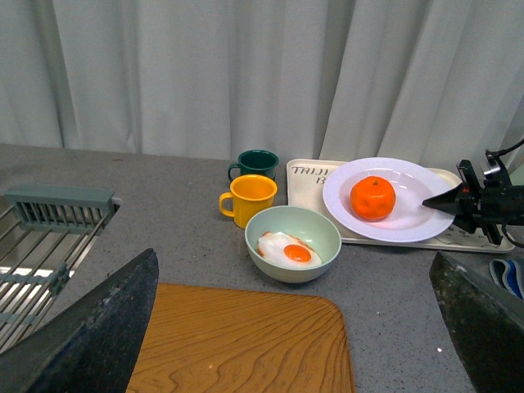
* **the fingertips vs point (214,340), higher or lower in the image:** higher
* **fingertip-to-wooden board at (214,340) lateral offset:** left by 0.06 m
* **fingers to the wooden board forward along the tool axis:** 0.16 m
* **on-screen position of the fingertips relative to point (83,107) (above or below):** below
